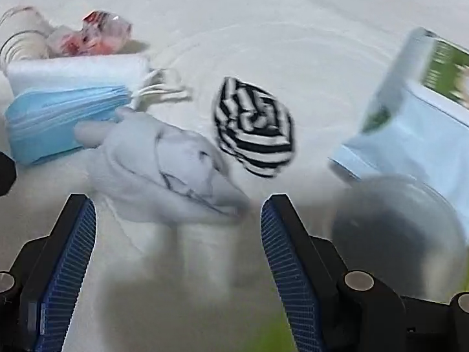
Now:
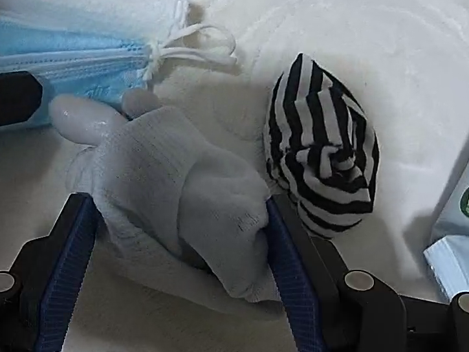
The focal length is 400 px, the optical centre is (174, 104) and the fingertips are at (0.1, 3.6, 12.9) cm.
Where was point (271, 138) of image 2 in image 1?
[216, 126]
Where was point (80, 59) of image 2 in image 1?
[88, 101]
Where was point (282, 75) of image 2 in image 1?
[216, 91]
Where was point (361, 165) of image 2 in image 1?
[277, 124]
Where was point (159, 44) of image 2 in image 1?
[136, 87]
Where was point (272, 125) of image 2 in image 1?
[215, 119]
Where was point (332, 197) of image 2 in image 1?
[256, 141]
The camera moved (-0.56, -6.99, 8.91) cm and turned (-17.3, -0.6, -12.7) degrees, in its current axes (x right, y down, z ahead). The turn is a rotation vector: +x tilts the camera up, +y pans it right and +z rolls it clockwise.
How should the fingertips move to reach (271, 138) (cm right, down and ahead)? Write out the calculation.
Same point in image 1: (216, 126)
Lens distortion: small
With the camera's turn undone = (216, 126) rotated by (17.3, 0.6, 12.7) degrees = (229, 14)
Disparity in y = 14 - 138 = -124 px
Pixels from centre = 14 - 104 = -90 px
Depth = (focal length · move down - pixels from centre · move ahead) / disparity = (400 · (-6.99) - (-90) · 8.91) / (-124) = (-2796 - (-801.9)) / (-124) = -1994.1 / (-124) = 16.1 cm
Right of the camera = (x - centre x) · depth / focal length = (271 - 174) · 16.1 / 400 = 3.9 cm
Down from the camera = (y - centre y) · depth / focal length = (138 - 104) · 16.1 / 400 = 1.4 cm
From the fingertips = (right, down, depth) - fingertips = (3.9, 1.4, 16.1) - (0.1, 3.6, 12.9) = (3.8, -2.2, 3.2) cm
Is that point where the fingertips would close? no
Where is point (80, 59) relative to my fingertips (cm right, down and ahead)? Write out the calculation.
Same point in image 1: (88, 101)
Lens distortion: small
With the camera's turn undone = (88, 101) rotated by (17.3, 0.6, 12.7) degrees = (104, -43)
Disparity in y = -43 - 59 = -102 px
Pixels from centre = -43 - 104 = -147 px
Depth = (focal length · move down - pixels from centre · move ahead) / disparity = (400 · (-6.99) - (-147) · 8.91) / (-102) = (-2796 - (-1309.77)) / (-102) = -1486.23 / (-102) = 14.6 cm
Right of the camera = (x - centre x) · depth / focal length = (80 - 174) · 14.6 / 400 = -3.4 cm
Down from the camera = (y - centre y) · depth / focal length = (59 - 104) · 14.6 / 400 = -1.6 cm
From the fingertips = (right, down, depth) - fingertips = (-3.4, -1.6, 14.6) - (0.1, 3.6, 12.9) = (-3.5, -5.2, 1.7) cm
Is that point where the fingertips would close? no
